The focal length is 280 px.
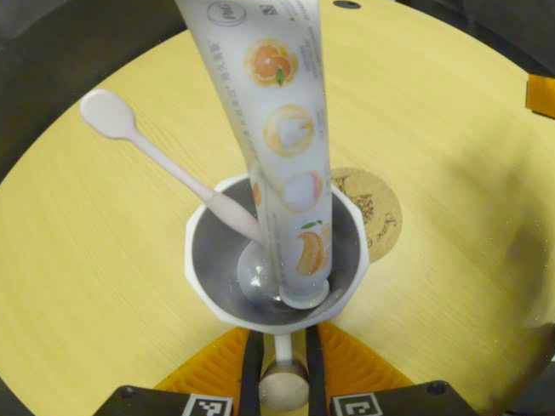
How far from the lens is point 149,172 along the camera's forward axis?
10.25 inches

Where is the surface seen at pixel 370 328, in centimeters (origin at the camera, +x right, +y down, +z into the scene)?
(7.4, 10.9, 18.6)

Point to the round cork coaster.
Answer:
(376,209)

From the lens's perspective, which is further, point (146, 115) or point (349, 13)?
point (349, 13)

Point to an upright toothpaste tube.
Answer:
(282, 120)

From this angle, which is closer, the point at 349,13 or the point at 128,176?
the point at 128,176

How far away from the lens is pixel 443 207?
21.1 cm

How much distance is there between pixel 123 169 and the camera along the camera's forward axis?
26.4cm

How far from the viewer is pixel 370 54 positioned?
27.8 cm

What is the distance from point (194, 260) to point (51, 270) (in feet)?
0.90

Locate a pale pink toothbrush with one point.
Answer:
(156, 153)

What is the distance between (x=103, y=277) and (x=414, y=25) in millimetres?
599

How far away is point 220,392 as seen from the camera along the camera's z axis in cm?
7.4

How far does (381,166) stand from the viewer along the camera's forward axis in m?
0.23

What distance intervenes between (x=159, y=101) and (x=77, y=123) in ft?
0.48

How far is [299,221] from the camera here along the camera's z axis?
96 millimetres

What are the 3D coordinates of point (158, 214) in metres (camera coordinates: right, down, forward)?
(-0.115, 0.008, 0.244)

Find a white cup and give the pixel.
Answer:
(275, 299)

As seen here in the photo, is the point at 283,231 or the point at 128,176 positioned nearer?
the point at 283,231

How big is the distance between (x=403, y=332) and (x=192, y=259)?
0.18m

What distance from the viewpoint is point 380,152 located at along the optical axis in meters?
0.23

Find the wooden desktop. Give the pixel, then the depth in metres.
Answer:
(71, 238), 0.244 metres
